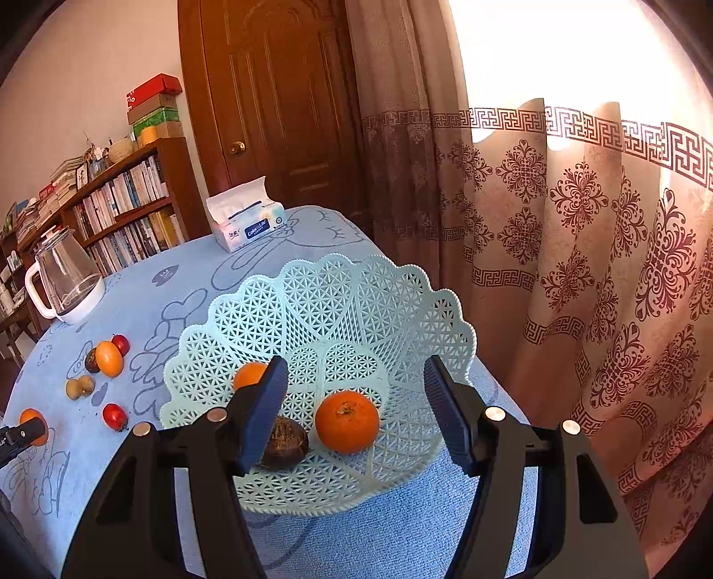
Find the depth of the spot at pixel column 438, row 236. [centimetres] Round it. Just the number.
92
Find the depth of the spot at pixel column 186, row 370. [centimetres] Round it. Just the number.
18
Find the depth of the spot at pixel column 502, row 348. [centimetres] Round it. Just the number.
75
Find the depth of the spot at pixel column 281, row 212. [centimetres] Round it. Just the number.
49
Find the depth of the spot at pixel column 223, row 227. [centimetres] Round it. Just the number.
43
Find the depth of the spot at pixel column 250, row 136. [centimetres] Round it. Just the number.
105
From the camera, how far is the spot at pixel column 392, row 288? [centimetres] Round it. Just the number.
23
